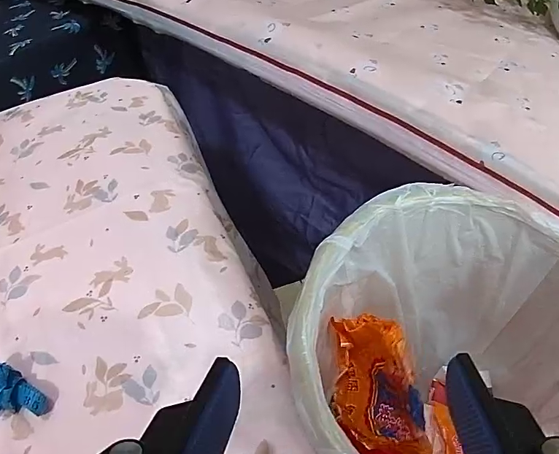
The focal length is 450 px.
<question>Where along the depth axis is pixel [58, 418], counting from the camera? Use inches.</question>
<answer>Around 8.2 inches</answer>
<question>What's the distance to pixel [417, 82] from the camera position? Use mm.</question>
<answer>Around 369 millimetres</answer>
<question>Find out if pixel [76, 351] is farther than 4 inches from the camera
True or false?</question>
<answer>True</answer>
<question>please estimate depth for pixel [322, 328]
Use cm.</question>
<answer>Around 28.8 centimetres</answer>
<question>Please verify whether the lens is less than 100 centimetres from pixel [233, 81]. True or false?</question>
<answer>True</answer>
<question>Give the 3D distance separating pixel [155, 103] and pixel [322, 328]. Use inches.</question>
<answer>Around 10.7 inches</answer>
